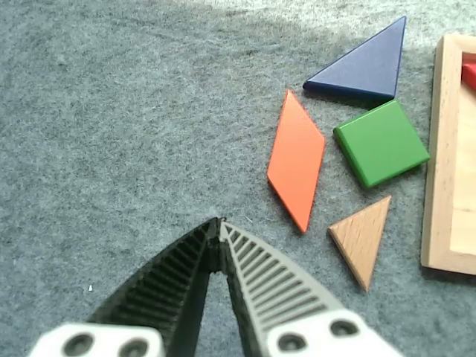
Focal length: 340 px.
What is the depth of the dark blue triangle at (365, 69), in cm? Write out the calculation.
True span ≈ 3.2 cm
Endpoints: (353, 50), (386, 100)
Span in pixels = √((386 − 353)² + (100 − 50)²) = 60 px
Depth = focal length × true span ÷ span in pixels = 340 × 3.2 ÷ 60 = 18.1 cm
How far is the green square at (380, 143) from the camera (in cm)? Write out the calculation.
True span ≈ 3.6 cm
Endpoints: (348, 159), (413, 128)
Span in pixels = √((413 − 348)² + (159 − 128)²) = 72 px
Depth = focal length × true span ÷ span in pixels = 340 × 3.6 ÷ 72 = 17.0 cm
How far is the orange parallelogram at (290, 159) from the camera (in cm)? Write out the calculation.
True span ≈ 2.5 cm
Endpoints: (270, 155), (320, 166)
Span in pixels = √((320 − 270)² + (166 − 155)²) = 51 px
Depth = focal length × true span ÷ span in pixels = 340 × 2.5 ÷ 51 = 16.7 cm
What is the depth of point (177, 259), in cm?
10.6
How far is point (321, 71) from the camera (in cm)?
17.8
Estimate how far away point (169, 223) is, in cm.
18.0
